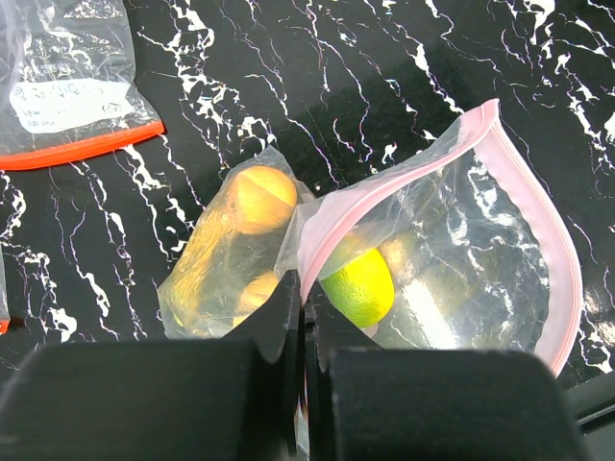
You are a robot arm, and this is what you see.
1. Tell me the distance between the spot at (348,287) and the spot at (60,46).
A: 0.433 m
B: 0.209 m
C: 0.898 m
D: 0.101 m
A: 0.433 m
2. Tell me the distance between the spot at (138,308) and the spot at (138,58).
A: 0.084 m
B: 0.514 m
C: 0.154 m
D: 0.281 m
D: 0.281 m
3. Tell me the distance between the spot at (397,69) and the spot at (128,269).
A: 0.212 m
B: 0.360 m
B: 0.360 m
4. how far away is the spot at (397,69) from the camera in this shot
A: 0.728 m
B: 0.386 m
B: 0.386 m
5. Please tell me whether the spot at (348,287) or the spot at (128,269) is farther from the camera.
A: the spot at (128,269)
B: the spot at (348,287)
A: the spot at (128,269)
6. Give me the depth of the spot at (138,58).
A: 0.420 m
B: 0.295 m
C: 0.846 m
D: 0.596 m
A: 0.420 m
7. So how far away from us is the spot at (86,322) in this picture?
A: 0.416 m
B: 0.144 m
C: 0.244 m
A: 0.416 m
